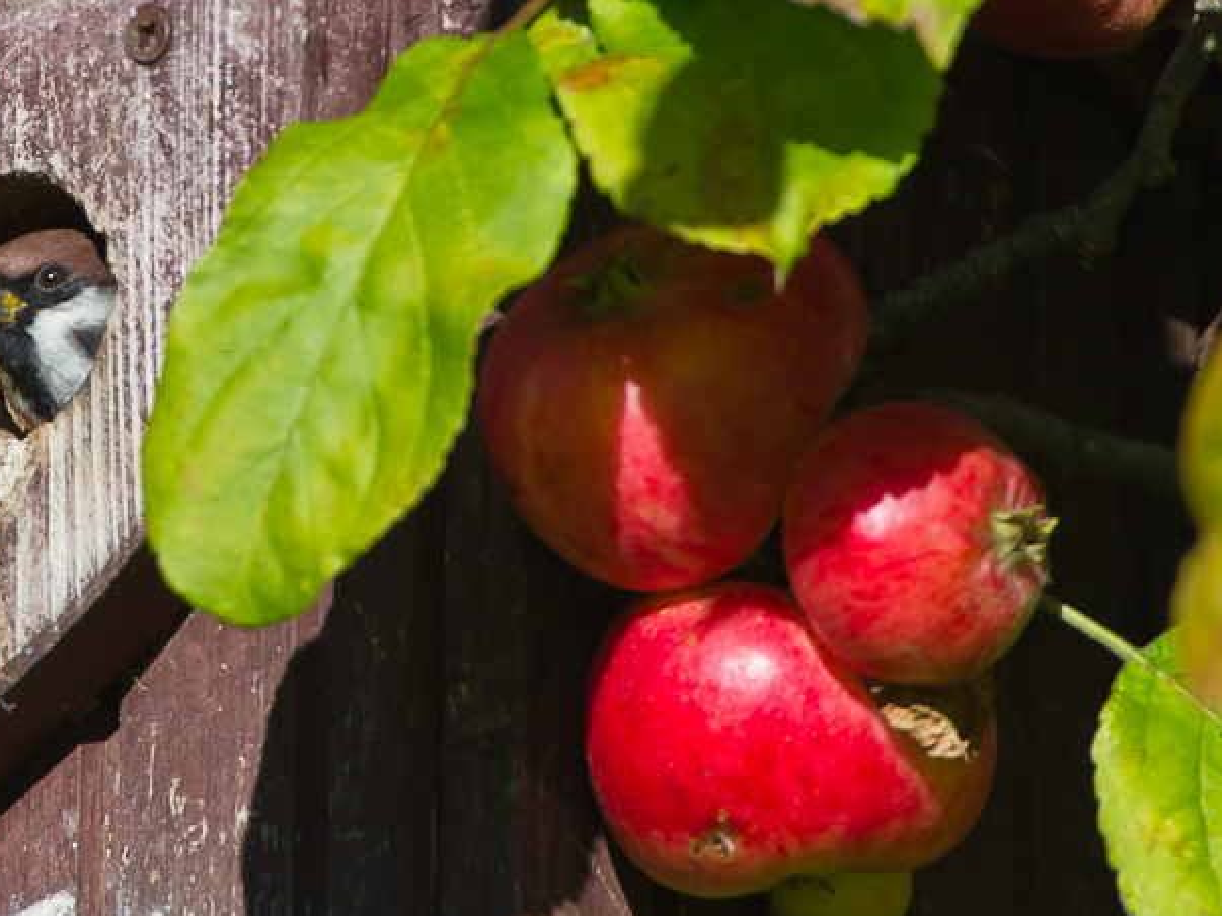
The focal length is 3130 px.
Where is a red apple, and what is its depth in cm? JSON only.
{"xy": [769, 750], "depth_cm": 43.6}
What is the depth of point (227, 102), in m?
0.497
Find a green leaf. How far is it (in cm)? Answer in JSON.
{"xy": [345, 325], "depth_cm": 38.9}
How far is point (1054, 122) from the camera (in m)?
0.600
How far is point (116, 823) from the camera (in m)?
0.519
